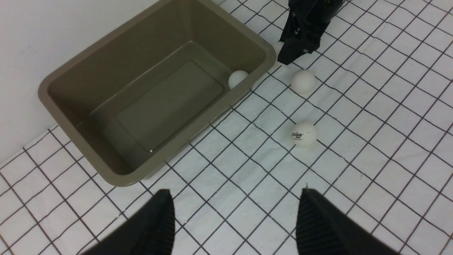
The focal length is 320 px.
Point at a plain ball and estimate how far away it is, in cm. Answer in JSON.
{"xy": [304, 135], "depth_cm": 47.4}
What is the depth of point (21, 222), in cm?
47.3
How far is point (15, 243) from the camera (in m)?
0.46
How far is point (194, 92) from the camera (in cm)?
56.6
